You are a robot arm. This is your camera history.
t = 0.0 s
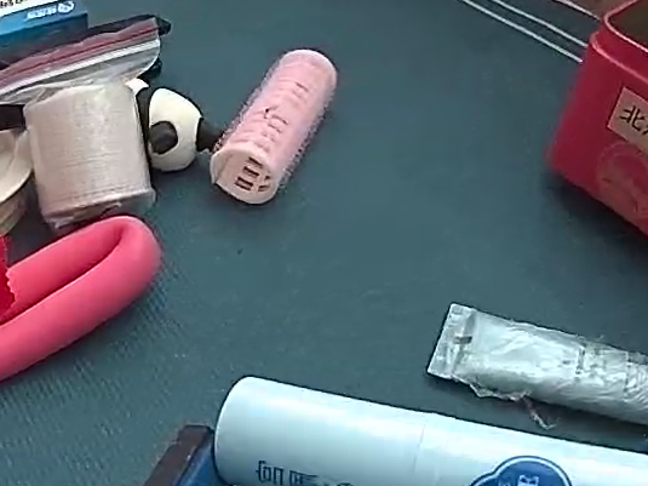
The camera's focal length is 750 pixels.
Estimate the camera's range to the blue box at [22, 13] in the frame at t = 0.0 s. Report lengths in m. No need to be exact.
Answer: 0.30m
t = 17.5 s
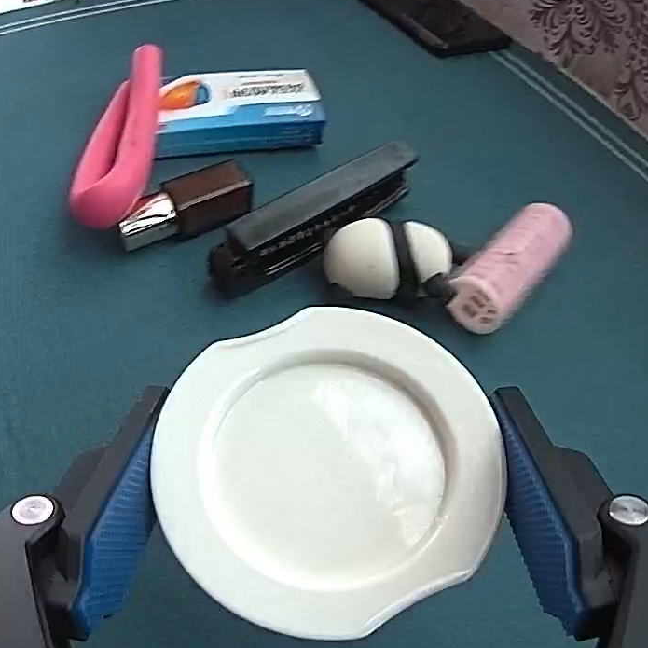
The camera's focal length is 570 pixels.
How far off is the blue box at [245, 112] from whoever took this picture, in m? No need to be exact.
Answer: 0.27m
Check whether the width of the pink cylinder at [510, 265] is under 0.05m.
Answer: yes
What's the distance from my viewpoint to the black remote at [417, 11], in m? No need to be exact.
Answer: 0.42m
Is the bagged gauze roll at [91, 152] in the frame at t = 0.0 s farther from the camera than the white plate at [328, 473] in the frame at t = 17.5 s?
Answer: yes
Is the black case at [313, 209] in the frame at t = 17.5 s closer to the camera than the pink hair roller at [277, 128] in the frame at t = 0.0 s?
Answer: yes
